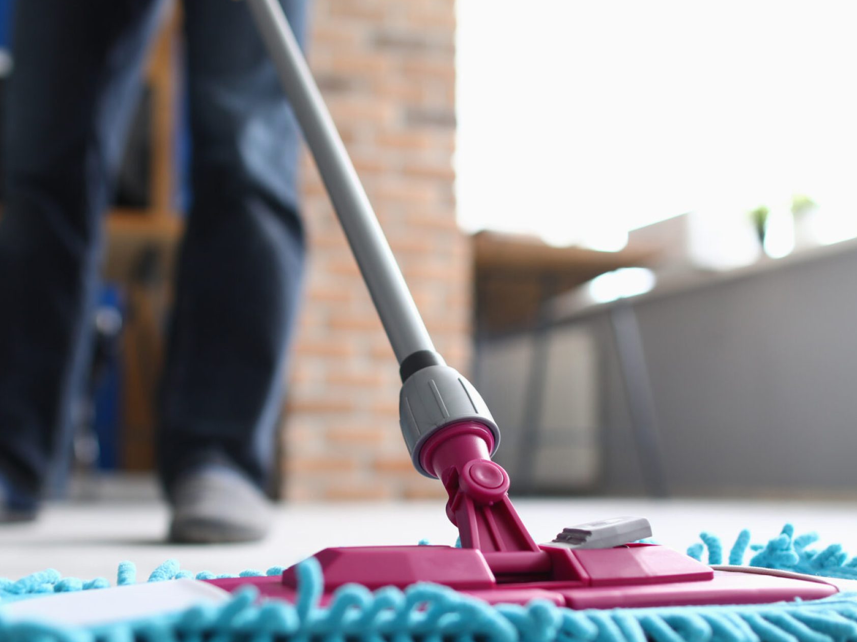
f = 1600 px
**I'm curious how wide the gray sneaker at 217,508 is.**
0.11 m

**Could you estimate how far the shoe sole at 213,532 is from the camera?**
1.74 m

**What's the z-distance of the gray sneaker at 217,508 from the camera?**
1.77 m

